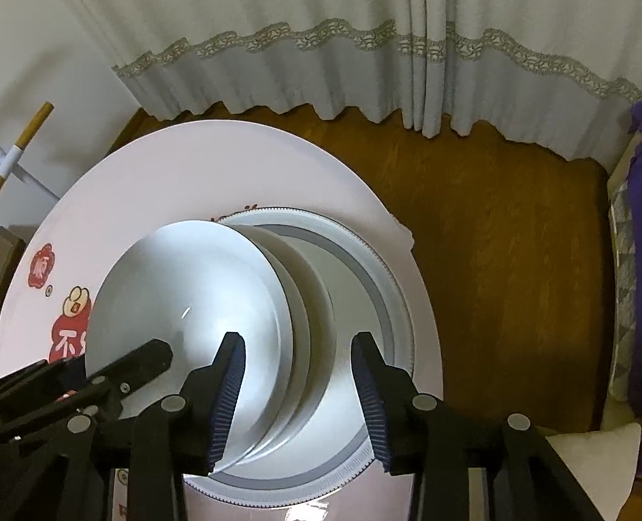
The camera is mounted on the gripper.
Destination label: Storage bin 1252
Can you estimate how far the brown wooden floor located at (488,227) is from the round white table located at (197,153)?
about 901mm
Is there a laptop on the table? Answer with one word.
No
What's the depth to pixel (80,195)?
about 353mm
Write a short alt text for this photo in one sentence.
A robot gripper reaches toward a stack of white dishes on a round table beside a curtain.
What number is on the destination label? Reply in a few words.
Storage bin 1252
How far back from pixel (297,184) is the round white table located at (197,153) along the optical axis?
about 44mm
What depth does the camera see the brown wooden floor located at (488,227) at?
about 932mm
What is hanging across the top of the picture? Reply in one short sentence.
It is a pale curtain with a decorative patterned band.
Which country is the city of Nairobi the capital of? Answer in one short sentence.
Nairobi is the capital of Kenya.
